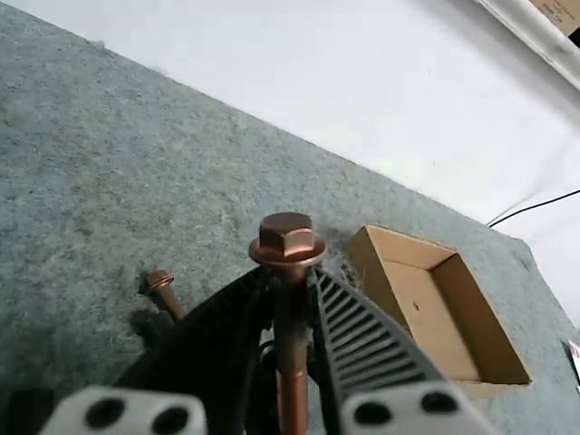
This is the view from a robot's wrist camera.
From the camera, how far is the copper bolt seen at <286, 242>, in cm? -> Approximately 10.9cm.
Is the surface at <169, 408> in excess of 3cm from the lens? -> Yes.
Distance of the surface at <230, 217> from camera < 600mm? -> Yes.
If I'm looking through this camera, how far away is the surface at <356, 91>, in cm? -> Approximately 51.1cm.
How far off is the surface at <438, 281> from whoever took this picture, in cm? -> Approximately 47.9cm.
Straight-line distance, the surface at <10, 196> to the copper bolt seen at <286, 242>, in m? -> Approximately 0.231m.
